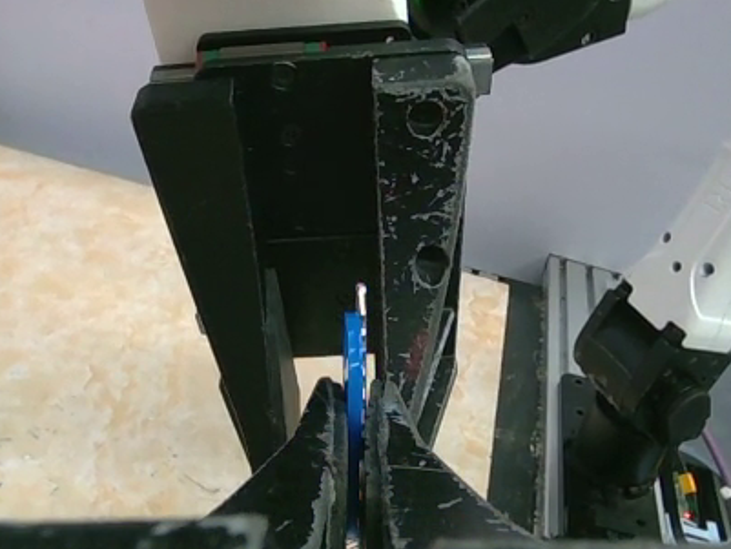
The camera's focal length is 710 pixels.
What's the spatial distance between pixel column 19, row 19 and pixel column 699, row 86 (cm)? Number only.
71.7

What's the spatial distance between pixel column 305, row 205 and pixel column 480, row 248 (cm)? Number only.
65.9

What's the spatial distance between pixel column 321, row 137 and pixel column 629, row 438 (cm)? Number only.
40.4

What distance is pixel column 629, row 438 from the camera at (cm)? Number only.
48.5

